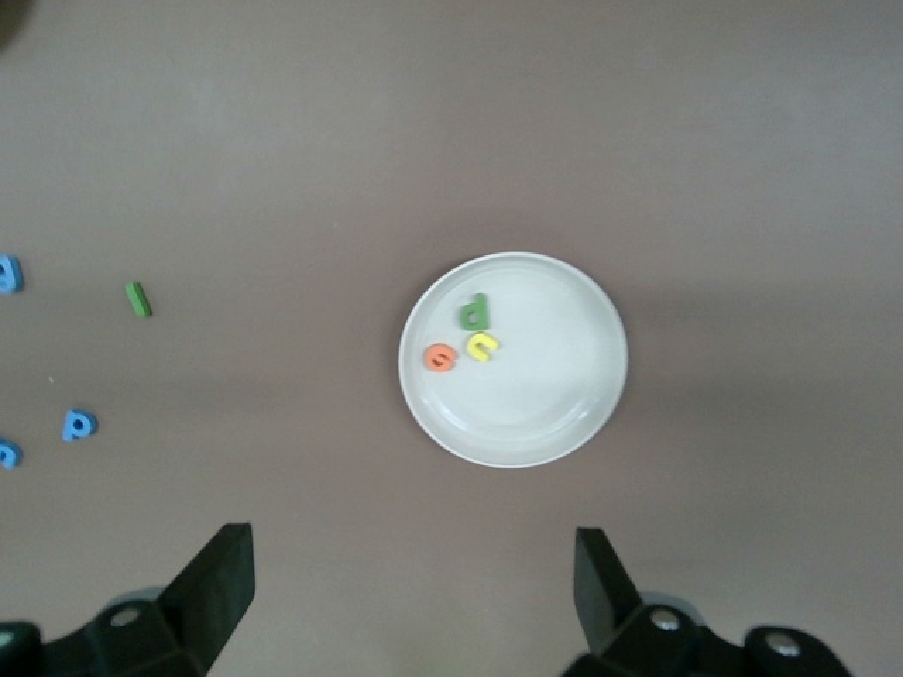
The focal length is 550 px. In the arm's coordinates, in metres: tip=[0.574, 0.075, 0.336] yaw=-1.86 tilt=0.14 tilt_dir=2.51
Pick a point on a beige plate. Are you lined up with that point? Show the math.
Beige plate: pixel (553, 370)
Where the gripper would land: (456, 316)
Offset right in the picture ~ 0.088 m
Offset up in the picture ~ -0.051 m
Picture right, in the arm's axes = (cos(yaw), sin(yaw)) = (cos(-1.86), sin(-1.86)) = (-0.285, -0.958)
Picture up, in the arm's axes = (-sin(yaw), cos(yaw)) = (0.958, -0.285)
Move = offset right * picture right + offset up * picture up = 0.088 * (-0.285, -0.958) + (-0.051) * (0.958, -0.285) = (-0.074, -0.070) m
New position = tip + move = (0.574, 0.075) + (-0.074, -0.070) = (0.500, 0.005) m
Length of the move = sqrt((-0.074)**2 + (-0.070)**2) = 0.102 m
Lined up (within 0.02 m)? 0.102 >= 0.02, so no
